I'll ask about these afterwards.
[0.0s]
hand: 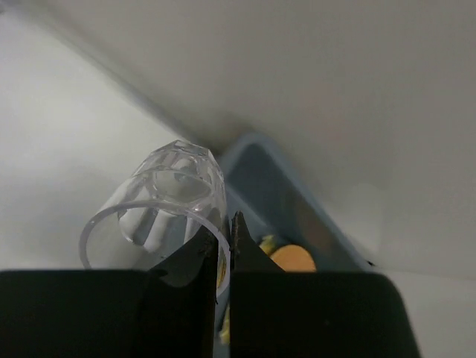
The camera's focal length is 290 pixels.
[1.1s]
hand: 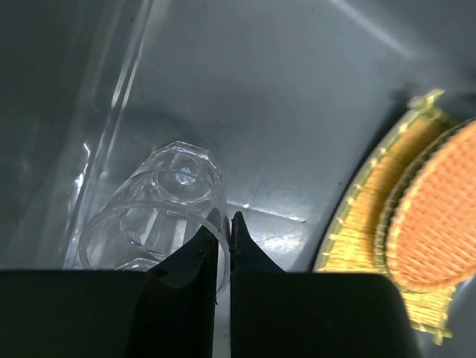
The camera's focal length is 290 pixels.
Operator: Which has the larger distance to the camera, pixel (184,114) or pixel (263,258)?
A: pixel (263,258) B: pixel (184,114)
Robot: B: pixel (184,114)
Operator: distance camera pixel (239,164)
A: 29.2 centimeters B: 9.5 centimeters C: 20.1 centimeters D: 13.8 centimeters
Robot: C: 20.1 centimeters
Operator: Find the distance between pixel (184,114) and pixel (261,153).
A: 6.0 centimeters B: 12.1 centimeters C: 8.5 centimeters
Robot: A: 6.0 centimeters
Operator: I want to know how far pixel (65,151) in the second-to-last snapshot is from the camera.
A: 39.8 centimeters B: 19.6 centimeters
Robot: A: 39.8 centimeters
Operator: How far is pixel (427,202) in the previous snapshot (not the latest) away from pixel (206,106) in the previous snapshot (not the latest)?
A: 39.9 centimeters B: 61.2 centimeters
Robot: A: 39.9 centimeters
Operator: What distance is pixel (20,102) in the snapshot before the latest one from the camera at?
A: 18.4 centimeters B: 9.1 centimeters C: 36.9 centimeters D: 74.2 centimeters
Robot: C: 36.9 centimeters
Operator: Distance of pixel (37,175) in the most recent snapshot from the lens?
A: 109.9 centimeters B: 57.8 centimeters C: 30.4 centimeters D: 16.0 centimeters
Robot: D: 16.0 centimeters
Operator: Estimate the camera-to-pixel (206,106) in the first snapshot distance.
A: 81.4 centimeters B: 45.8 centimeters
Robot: B: 45.8 centimeters
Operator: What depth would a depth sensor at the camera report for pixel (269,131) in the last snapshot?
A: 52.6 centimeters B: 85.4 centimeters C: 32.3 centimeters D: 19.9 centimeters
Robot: D: 19.9 centimeters
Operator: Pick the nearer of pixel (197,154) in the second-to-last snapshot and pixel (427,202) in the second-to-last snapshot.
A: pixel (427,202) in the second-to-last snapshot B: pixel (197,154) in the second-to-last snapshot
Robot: B: pixel (197,154) in the second-to-last snapshot
